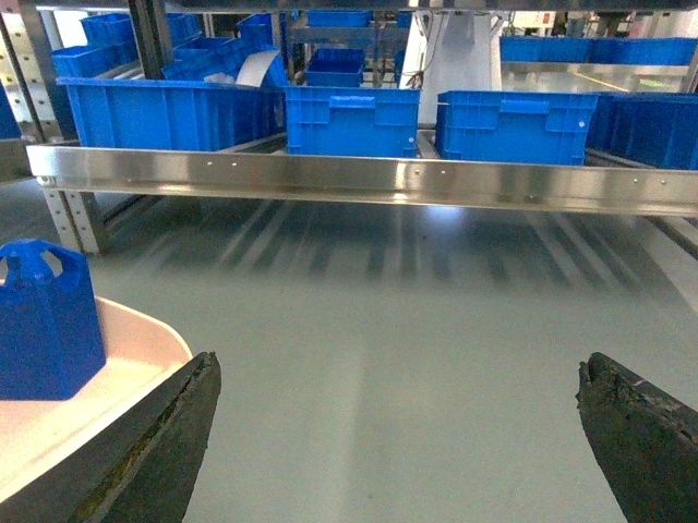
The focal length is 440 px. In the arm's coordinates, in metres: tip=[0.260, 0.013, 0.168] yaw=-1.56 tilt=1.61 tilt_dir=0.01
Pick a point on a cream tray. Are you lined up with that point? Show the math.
Cream tray: pixel (64, 418)
Going straight down, the gripper lands: below the image
Gap right in the image ≈ -0.158 m
Gap up in the image ≈ 0.083 m
Image right, in the arm's axes = (cos(yaw), sin(yaw)) = (cos(-1.56), sin(-1.56)) = (0.011, -1.000)
Image up, in the arm's axes = (-sin(yaw), cos(yaw)) = (1.000, 0.011)
Move = gap right × image right + gap up × image up = -0.158 × (0.011, -1.000) + 0.083 × (1.000, 0.011) = (0.081, 0.159) m
Target = tip + move = (0.260, 0.013) + (0.081, 0.159) = (0.341, 0.172) m
Distance to move = √(0.081² + 0.159²) = 0.178 m
Lined up (within 0.02 m)? 0.178 ≥ 0.02, so no
